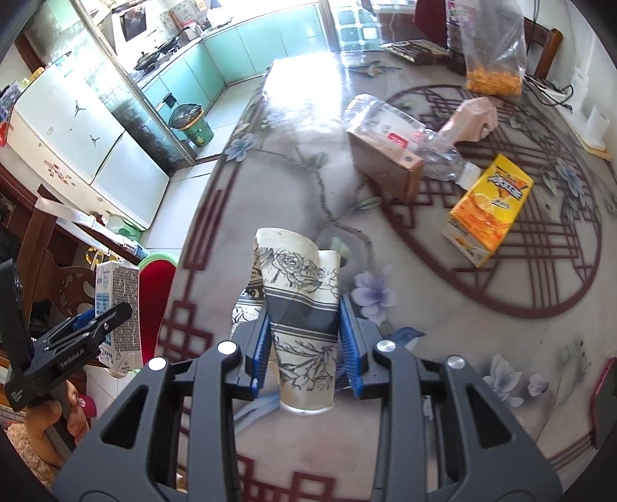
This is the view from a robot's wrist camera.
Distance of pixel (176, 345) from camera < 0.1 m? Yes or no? No.
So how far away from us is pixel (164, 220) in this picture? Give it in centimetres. Around 148.2 cm.
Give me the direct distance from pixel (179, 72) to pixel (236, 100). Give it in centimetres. Close to 68.8 cm.
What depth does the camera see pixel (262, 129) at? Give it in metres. I'd estimate 0.371 m.
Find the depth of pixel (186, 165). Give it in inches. About 66.4 in.
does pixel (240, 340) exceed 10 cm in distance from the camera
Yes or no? No.
